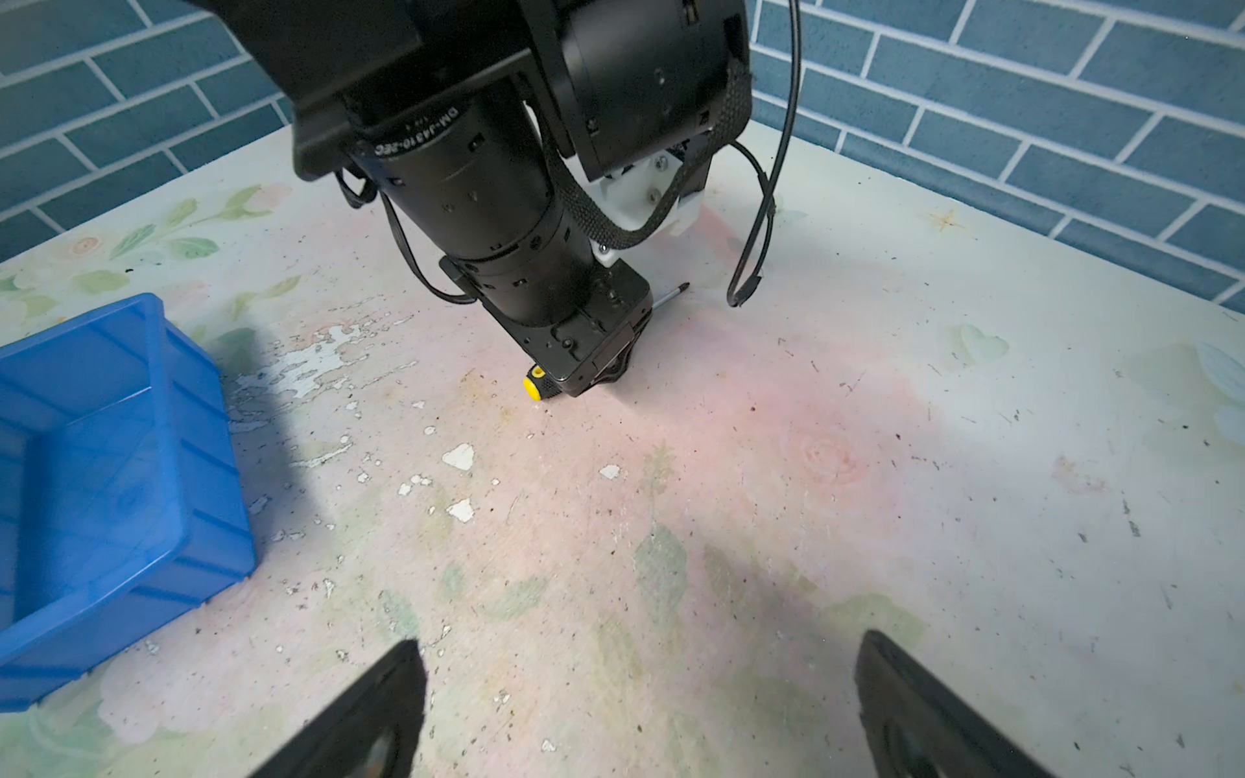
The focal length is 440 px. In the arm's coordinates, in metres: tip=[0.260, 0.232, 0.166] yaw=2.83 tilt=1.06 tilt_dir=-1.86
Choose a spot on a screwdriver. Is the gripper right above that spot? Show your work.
Screwdriver: at (535, 389)
Spot straight below the gripper: (635, 688)
Offset right in the picture ≈ -0.066 m
Offset up in the picture ≈ 0.162 m
Picture right, in the arm's axes = (cos(yaw), sin(yaw)) = (cos(2.83), sin(2.83)) = (-0.952, 0.307)
Picture up, in the arm's axes = (-sin(yaw), cos(yaw)) = (-0.307, -0.952)
Move = offset right * picture right + offset up * picture up = -0.066 * (-0.952, 0.307) + 0.162 * (-0.307, -0.952) = (0.013, -0.174) m
Goal = tip + move = (0.260, 0.232) + (0.013, -0.174) = (0.273, 0.058) m
Length of the move = sqrt(0.013^2 + (-0.174)^2) = 0.174 m
Lined up (within 0.02 m)? 0.174 >= 0.02, so no
